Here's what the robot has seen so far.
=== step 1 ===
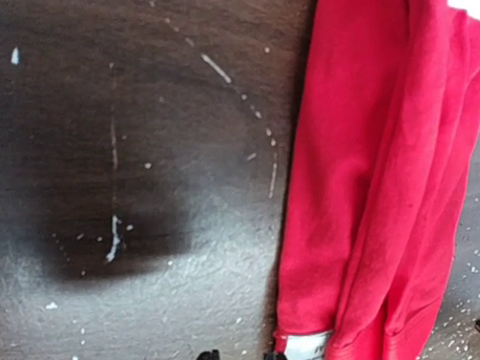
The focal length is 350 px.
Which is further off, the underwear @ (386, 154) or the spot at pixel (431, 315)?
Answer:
spot at pixel (431, 315)
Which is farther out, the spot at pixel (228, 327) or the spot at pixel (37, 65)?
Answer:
spot at pixel (228, 327)
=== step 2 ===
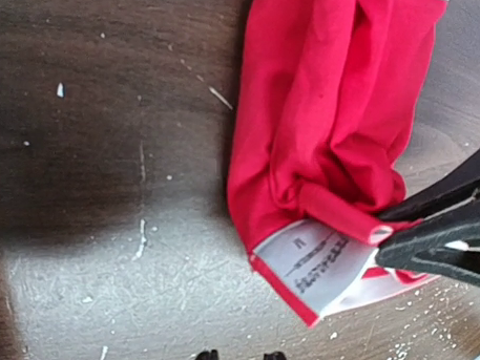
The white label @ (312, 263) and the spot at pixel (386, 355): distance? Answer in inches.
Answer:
7.0
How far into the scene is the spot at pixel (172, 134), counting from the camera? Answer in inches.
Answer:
5.1
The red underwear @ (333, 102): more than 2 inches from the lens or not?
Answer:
yes
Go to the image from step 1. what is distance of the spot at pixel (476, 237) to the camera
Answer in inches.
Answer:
7.8
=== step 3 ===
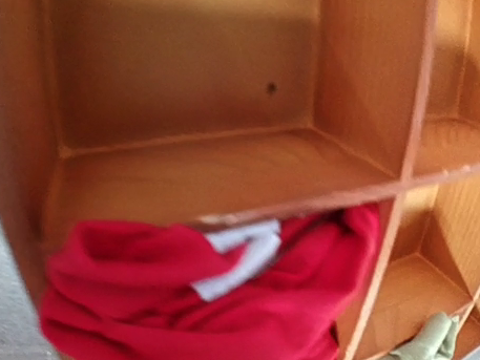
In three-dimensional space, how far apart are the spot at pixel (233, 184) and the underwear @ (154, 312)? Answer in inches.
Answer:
1.4
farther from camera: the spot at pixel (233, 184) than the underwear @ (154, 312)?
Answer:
yes
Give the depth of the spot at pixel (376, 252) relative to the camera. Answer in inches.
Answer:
3.8
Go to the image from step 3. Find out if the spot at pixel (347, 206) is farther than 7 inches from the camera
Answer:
no
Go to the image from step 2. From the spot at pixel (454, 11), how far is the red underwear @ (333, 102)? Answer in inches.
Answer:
6.0
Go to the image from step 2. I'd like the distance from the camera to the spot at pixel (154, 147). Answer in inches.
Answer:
5.0
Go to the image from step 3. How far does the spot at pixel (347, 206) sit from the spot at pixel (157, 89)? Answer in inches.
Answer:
2.4
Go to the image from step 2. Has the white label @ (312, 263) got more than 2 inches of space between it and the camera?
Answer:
yes
